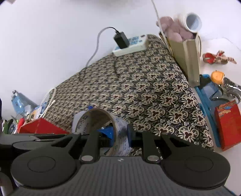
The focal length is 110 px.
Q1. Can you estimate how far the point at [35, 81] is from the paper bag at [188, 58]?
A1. around 93.6 cm

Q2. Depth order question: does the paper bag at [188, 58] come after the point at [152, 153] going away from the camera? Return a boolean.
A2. true

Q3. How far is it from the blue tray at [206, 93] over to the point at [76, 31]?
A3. around 62.5 cm

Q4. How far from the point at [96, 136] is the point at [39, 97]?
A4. around 100.4 cm

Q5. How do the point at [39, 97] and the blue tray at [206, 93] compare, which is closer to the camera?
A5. the blue tray at [206, 93]

